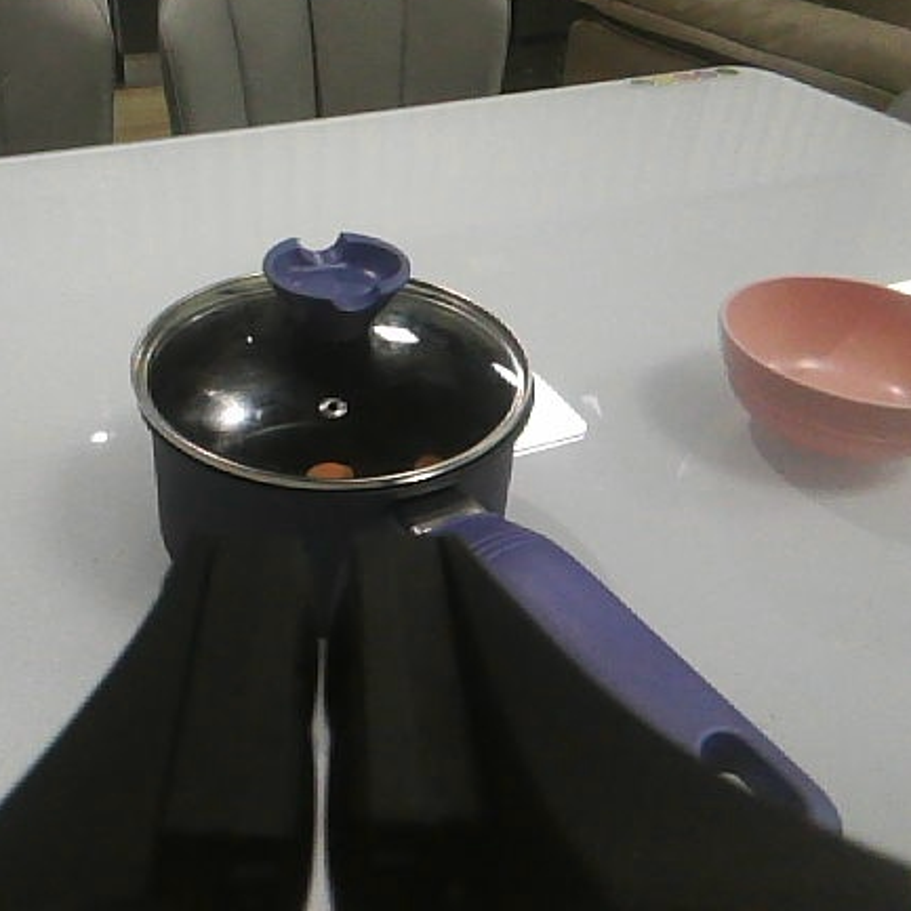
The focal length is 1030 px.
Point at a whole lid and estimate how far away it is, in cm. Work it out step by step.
Location: (327, 373)
Endpoints: (136, 386), (516, 342)
Size in the image = sqrt((516 - 136)^2 + (386 - 342)^2) = 383 px
Actual size: about 16.8 cm
Distance from the camera = focal length * actual size / size in the image = 1030 * 16.8 / 383 = 45.2 cm
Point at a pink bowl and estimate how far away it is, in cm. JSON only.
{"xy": [857, 369], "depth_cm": 58.2}
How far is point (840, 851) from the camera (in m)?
0.06
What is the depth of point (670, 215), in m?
0.81
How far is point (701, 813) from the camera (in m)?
0.07
